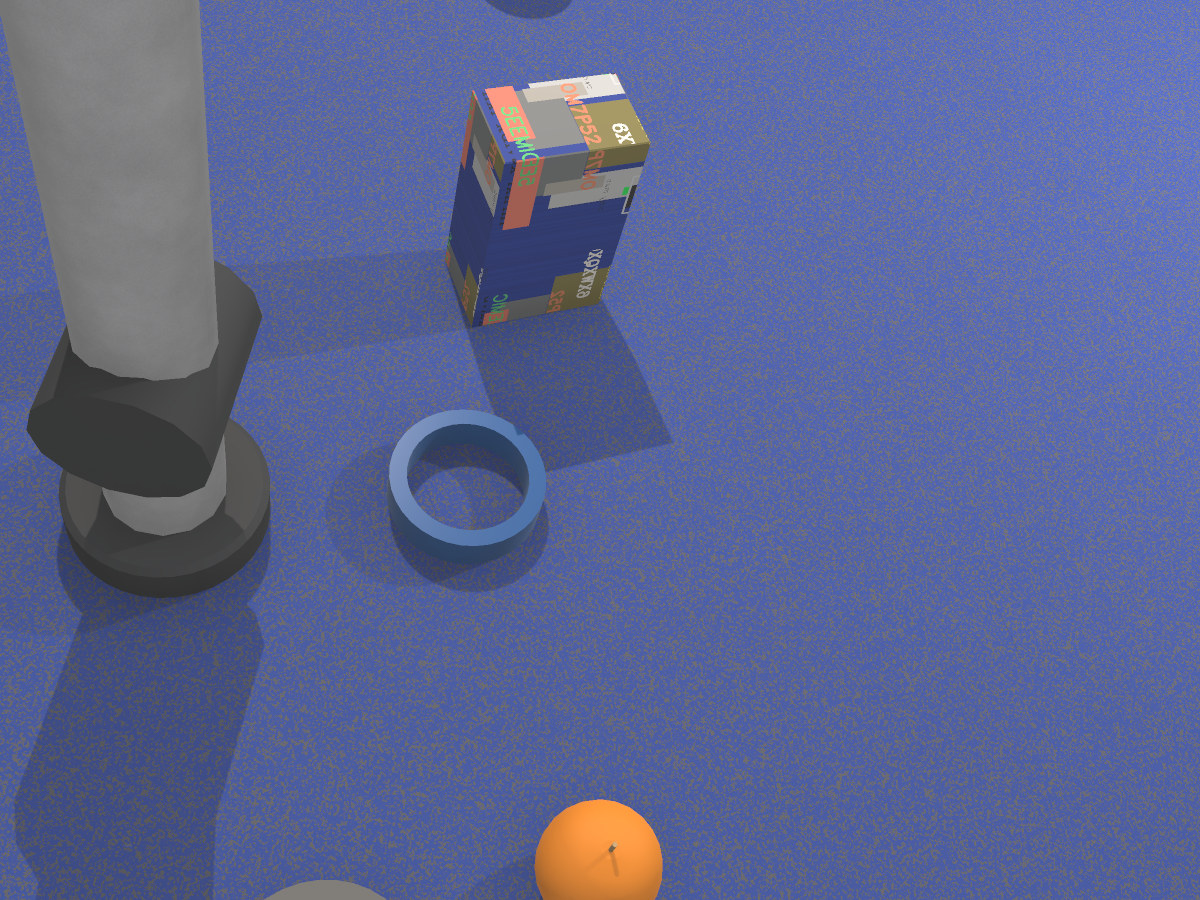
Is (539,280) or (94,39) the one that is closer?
(94,39)

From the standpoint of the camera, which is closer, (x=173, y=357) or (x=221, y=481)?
(x=173, y=357)

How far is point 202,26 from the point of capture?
1016 mm

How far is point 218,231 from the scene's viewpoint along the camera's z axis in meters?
0.92

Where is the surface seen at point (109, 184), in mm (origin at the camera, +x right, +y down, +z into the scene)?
(-189, -102, 516)

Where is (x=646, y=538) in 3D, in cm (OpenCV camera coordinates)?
(3.0, 5.7, 86.1)

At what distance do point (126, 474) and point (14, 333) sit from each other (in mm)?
234

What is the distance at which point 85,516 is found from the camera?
0.76 metres

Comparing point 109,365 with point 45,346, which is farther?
point 45,346

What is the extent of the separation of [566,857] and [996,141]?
731mm

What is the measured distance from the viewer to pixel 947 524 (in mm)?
914

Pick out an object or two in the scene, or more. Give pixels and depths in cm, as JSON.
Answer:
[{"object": "box", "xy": [542, 196], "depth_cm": 82.4}]

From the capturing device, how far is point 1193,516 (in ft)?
3.15

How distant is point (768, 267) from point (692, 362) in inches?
4.49

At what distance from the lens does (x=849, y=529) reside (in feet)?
2.94

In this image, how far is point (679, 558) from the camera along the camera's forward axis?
858 millimetres

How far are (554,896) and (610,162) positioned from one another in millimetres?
426

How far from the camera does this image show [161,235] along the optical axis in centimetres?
55.1
